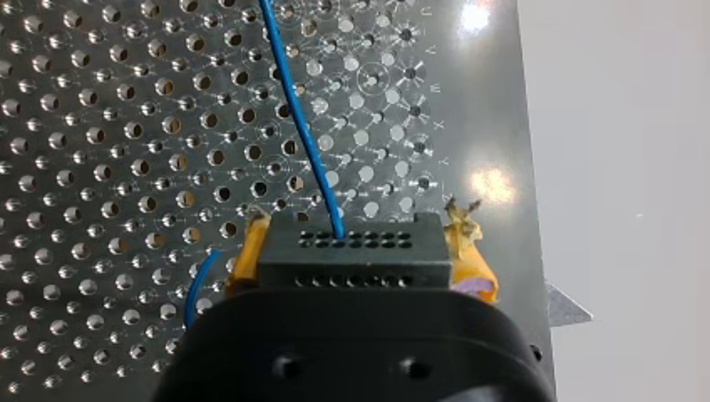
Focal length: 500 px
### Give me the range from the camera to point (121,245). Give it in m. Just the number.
0.288

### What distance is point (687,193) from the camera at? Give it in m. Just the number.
0.318

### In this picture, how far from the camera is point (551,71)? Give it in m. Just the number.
0.302

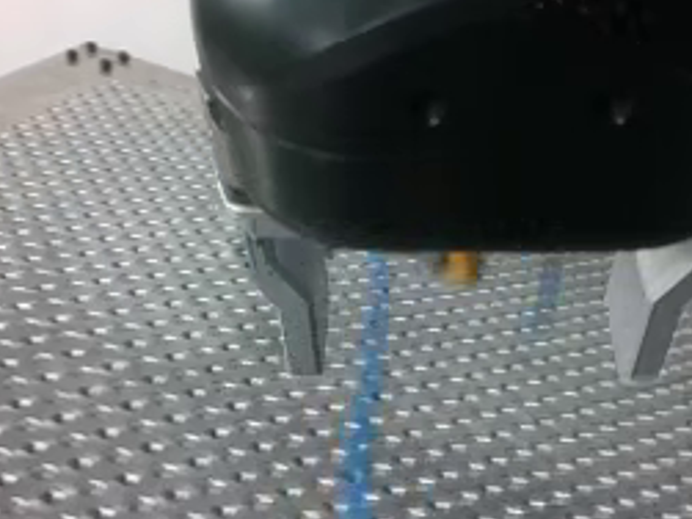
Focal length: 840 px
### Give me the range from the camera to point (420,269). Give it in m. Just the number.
0.526

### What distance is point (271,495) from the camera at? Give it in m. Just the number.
0.343

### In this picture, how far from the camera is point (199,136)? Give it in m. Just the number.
0.645

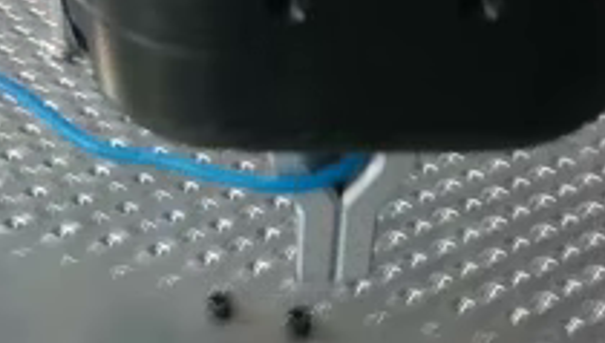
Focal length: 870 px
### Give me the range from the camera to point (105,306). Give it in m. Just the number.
0.320

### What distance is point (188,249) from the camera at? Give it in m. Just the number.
0.347

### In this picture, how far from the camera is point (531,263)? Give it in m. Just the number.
0.358

